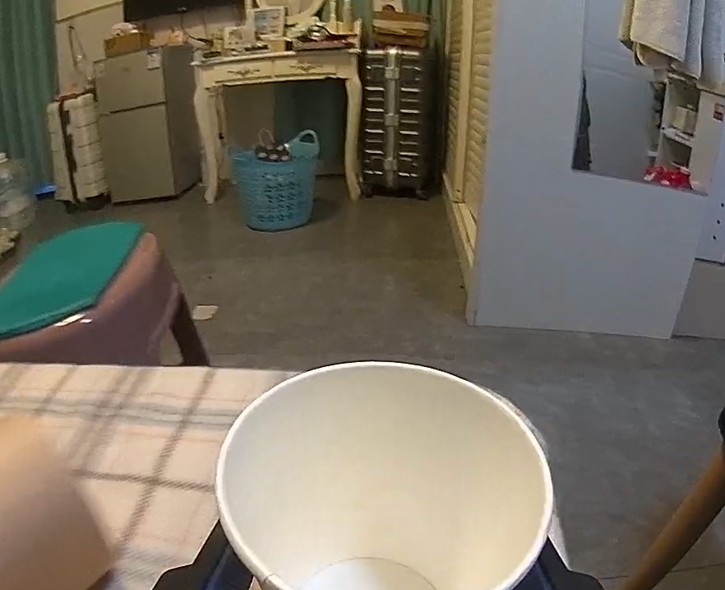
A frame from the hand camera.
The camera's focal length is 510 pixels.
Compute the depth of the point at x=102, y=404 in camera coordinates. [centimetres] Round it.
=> 26
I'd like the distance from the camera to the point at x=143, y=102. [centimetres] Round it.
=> 225
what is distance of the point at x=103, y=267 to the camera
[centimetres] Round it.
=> 56
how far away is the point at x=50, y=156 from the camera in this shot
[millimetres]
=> 2792
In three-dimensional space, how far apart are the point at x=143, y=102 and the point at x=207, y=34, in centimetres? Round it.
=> 53
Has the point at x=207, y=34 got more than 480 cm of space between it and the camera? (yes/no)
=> no
